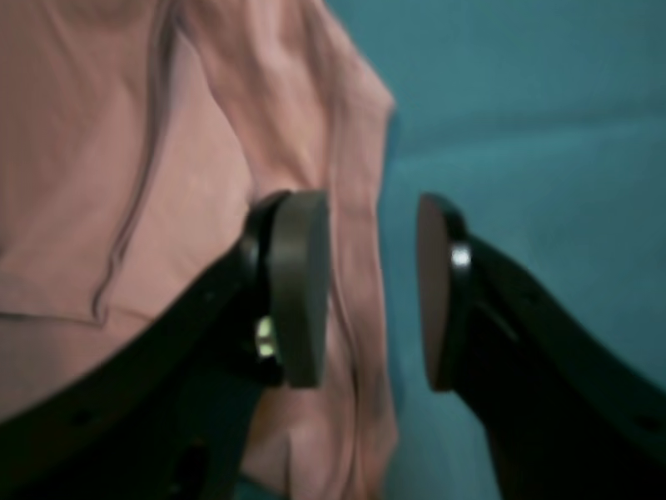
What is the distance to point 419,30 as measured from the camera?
7.01 inches

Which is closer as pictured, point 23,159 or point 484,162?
point 484,162

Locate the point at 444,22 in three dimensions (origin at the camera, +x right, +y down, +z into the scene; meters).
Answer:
(0.044, -0.088, 0.174)

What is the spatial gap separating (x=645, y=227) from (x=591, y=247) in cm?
1.9

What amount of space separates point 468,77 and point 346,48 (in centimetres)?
5.1

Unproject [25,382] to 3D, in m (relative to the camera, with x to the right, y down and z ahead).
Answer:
(-0.177, 0.077, 0.277)

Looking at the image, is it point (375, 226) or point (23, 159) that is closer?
point (375, 226)

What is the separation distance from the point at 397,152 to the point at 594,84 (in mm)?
75

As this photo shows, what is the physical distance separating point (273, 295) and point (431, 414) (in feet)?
0.41

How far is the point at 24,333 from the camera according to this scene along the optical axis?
0.28m

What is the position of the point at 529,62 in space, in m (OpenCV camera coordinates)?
(0.073, -0.070, 0.163)

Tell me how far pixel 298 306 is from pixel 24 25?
28.4 centimetres

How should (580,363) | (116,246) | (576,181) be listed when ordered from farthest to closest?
(116,246), (576,181), (580,363)

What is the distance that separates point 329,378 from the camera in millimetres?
191

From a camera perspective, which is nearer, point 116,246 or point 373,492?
point 373,492

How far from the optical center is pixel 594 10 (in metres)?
0.15

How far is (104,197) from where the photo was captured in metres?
0.24

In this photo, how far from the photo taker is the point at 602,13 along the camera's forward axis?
0.503 feet

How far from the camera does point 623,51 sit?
0.497 feet

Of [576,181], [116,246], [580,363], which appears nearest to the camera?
[580,363]

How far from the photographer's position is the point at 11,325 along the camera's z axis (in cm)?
28.0

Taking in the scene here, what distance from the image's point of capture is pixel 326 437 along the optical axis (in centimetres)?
18.8

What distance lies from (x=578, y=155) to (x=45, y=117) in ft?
0.88
